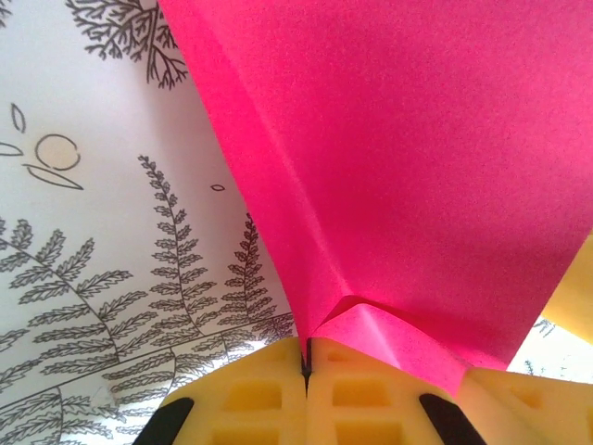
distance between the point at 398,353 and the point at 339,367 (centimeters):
5.5
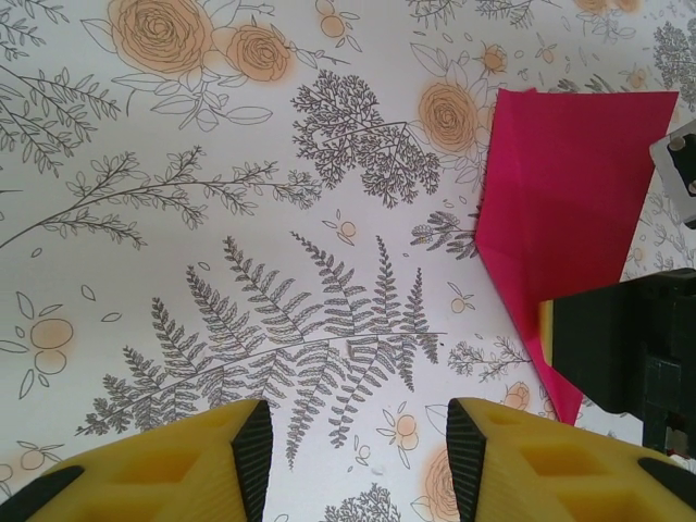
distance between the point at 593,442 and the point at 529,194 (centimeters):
20.6
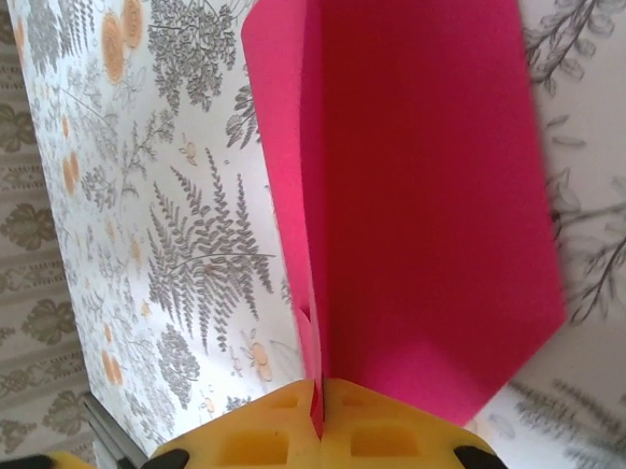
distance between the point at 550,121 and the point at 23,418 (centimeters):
73.8
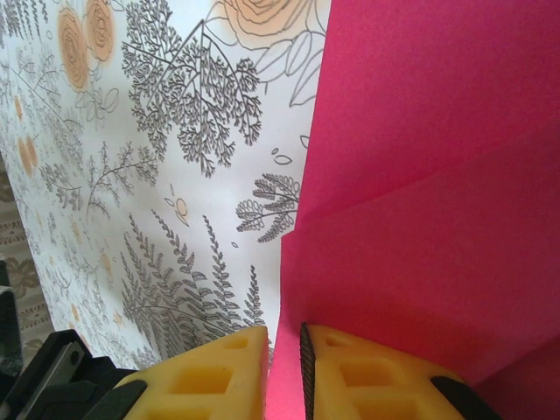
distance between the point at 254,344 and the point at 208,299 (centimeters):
6.8
